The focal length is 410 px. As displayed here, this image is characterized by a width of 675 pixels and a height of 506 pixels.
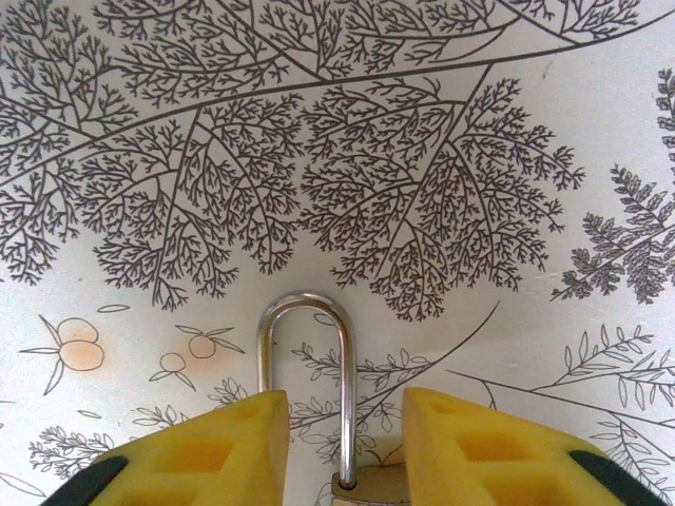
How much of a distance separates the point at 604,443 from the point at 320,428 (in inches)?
3.21

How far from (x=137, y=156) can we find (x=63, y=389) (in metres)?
0.065

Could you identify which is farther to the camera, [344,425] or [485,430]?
[344,425]

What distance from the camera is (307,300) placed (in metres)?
0.100

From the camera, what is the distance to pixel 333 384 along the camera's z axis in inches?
4.25

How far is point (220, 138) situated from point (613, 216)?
0.092m

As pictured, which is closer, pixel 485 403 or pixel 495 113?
pixel 495 113

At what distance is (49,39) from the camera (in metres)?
0.082

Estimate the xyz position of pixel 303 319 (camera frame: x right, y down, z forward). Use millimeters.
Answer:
(-9, 17, 102)

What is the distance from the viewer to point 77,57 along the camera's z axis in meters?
0.083

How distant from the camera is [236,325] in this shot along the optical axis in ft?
0.334

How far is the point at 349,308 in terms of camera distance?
0.333ft

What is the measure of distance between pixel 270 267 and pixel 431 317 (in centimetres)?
4.2

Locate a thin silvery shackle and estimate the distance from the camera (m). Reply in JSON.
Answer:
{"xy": [345, 402], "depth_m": 0.109}

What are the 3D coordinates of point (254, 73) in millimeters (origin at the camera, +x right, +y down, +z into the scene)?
(-18, -37, 85)

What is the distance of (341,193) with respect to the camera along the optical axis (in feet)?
0.304

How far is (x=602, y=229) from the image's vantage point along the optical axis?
97 millimetres
